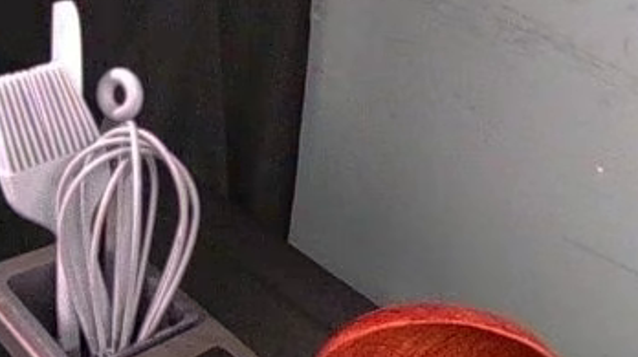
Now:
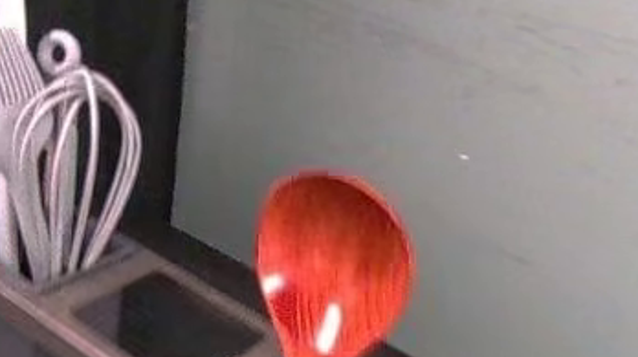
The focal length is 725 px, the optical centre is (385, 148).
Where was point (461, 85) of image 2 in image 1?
[600, 90]
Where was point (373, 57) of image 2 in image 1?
[502, 56]
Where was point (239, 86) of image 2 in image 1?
[361, 82]
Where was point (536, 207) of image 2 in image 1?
out of view
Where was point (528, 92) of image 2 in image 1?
out of view
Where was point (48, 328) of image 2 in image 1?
out of view
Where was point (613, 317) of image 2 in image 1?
out of view
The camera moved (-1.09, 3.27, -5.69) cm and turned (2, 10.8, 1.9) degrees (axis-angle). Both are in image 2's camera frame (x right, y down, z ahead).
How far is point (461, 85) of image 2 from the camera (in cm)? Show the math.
In image 1: (600, 90)
Lens distortion: small
Without the rotation = (600, 90) rotated by (-2, -10.8, -1.9) degrees = (456, 113)
Parallax in y = 113 - 85 = 28 px
Pixels from centre = 113 - 148 = -35 px
Depth = (focal length × move down - pixels from centre × move ahead) / parallax = (725 × 3.27 - (-35) × (-5.69)) / 28 = (2370.75 - 199.15) / 28 = 2171.6 / 28 = 77.6 cm
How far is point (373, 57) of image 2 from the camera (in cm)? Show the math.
In image 1: (502, 56)
Lens distortion: small
Without the rotation = (502, 56) rotated by (-2, -10.8, -1.9) degrees = (362, 81)
Parallax in y = 81 - 57 = 24 px
Pixels from centre = 81 - 148 = -67 px
Depth = (focal length × move down - pixels from centre × move ahead) / parallax = (725 × 3.27 - (-67) × (-5.69)) / 24 = (2370.75 - 381.23) / 24 = 1989.52 / 24 = 82.9 cm
